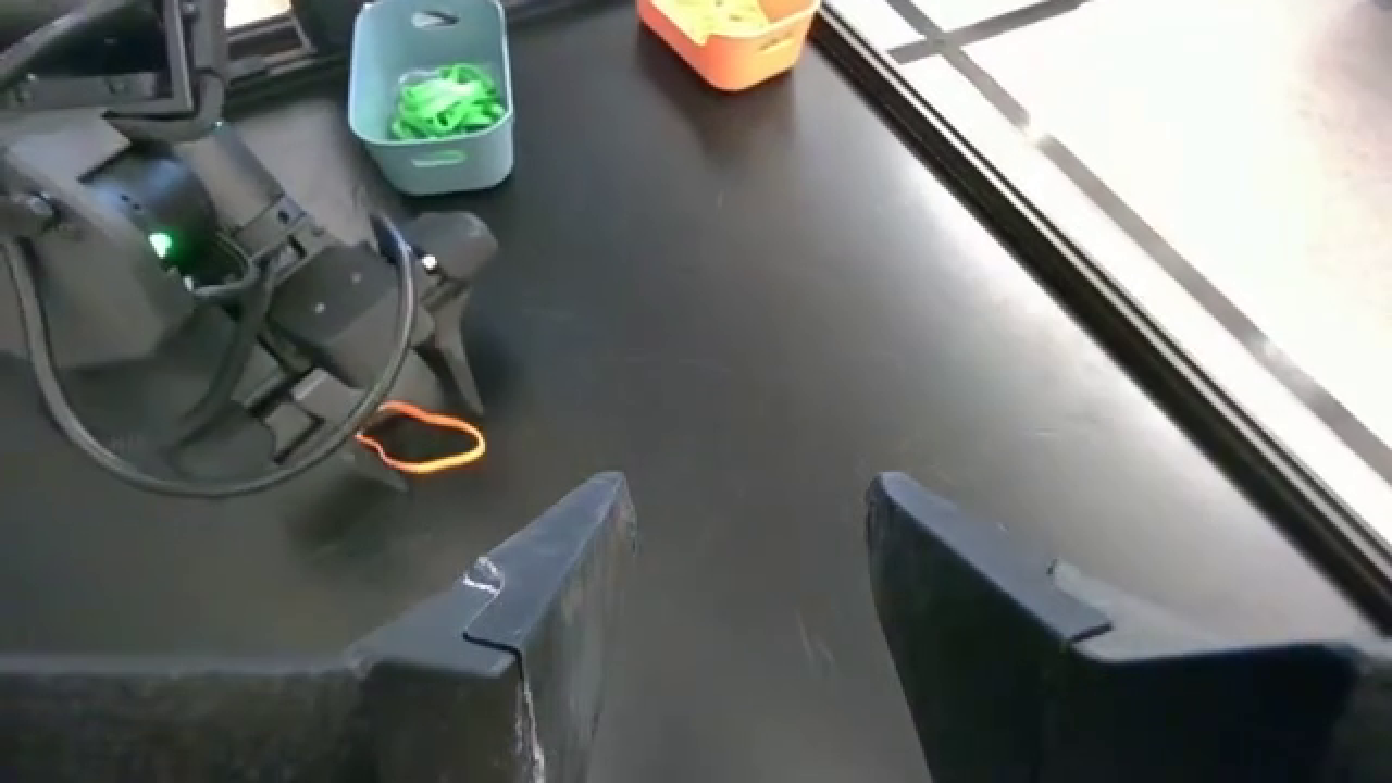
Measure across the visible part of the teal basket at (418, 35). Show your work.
True size ≈ 11.2 cm
Edges: (349, 97), (512, 97)
Size in the image = 512 − 349 = 163 px
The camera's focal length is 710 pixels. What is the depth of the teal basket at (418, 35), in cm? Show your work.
Distance from the camera = focal length × true size / size in the image = 710 × 11.2 / 163 = 48.8 cm
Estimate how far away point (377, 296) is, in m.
0.318
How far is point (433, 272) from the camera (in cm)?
37.1
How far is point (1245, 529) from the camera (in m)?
0.419
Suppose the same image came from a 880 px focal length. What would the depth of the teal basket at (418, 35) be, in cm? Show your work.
Distance from the camera = focal length × true size / size in the image = 880 × 11.2 / 163 = 60.5 cm
